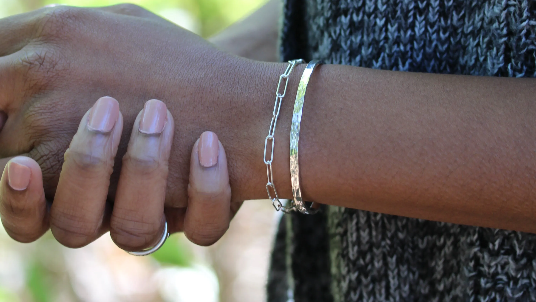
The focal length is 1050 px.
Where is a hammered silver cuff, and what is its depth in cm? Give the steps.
Pixel: (296, 142)
Endpoints: (298, 210), (309, 63)
Size in the image = sqrt((309 - 298)**2 + (210 - 63)**2) = 147 px
Physical size ~ 5.5 cm
Distance from the camera = focal length * physical size / size in the image = 1050 * 5.5 / 147 = 39.3 cm
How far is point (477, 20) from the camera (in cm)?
41.1
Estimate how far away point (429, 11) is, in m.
0.42
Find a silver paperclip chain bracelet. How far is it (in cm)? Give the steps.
Pixel: (292, 142)
Endpoints: (286, 212), (292, 59)
Size in the image = sqrt((292 - 286)**2 + (212 - 59)**2) = 153 px
Physical size ~ 5.7 cm
Distance from the camera = focal length * physical size / size in the image = 1050 * 5.7 / 153 = 39.1 cm
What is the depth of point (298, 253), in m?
0.48
